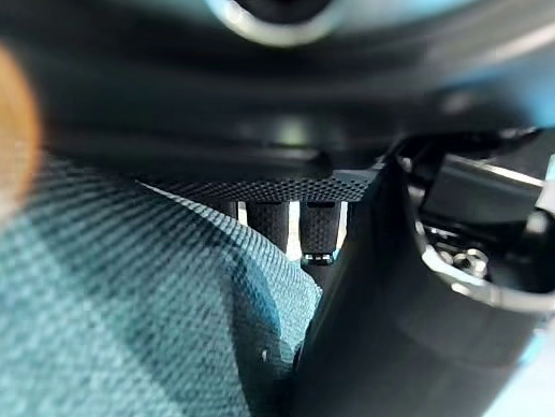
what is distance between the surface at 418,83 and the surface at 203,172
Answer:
4.7 centimetres
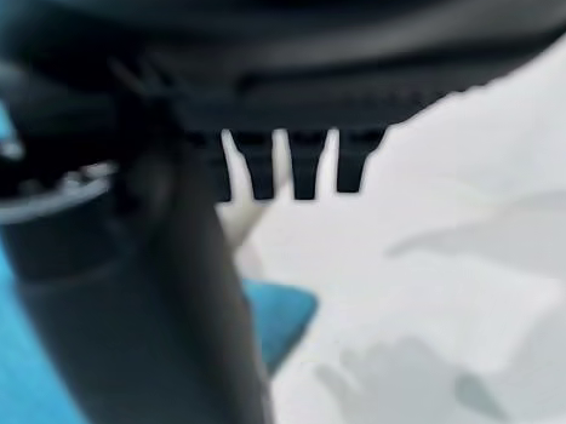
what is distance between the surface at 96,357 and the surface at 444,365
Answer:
24.7 centimetres
